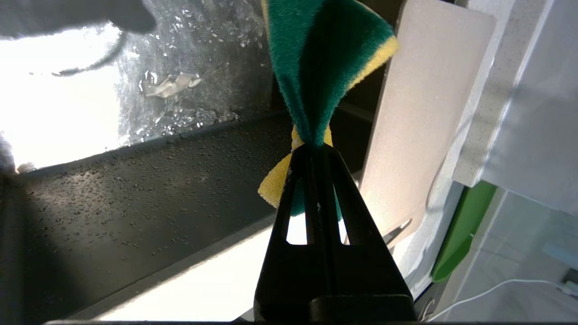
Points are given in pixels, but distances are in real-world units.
the spot at pixel column 459, row 214 to the spot at pixel column 113, row 17 dist: 820 millimetres
range to the spot at pixel column 440, row 72: 362 millimetres
the spot at pixel column 61, row 207 depth (from camera): 283 millimetres
nearer the camera, the spot at pixel column 458, row 274 or the spot at pixel column 460, row 81: The spot at pixel column 460, row 81
3D dist the spot at pixel column 61, row 207 to the spot at pixel column 420, row 252: 685 millimetres
the spot at pixel column 113, row 17 depth from viewpoint: 309 millimetres
